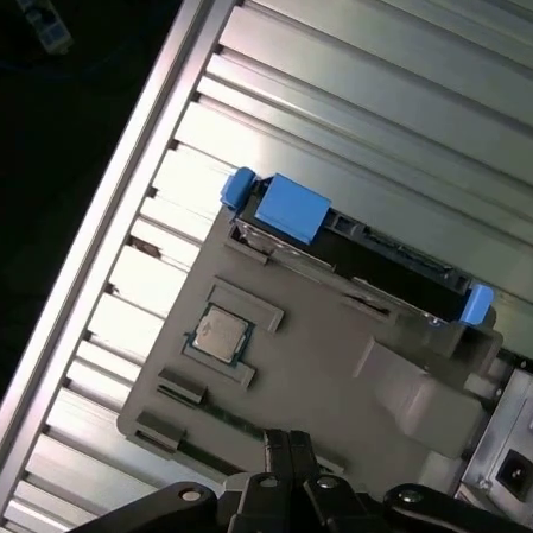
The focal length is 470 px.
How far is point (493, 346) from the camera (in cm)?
30.5
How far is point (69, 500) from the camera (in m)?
0.359
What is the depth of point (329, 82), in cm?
35.2
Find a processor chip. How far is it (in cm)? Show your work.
Location: (222, 331)
Edges: (198, 323), (244, 346)
Size in pixels = √((244 - 198)² + (346 - 323)²) = 51 px
Actual size ≈ 3.7 cm
Depth = focal length · actual size / size in pixels = 470 · 3.7 / 51 = 34.1 cm
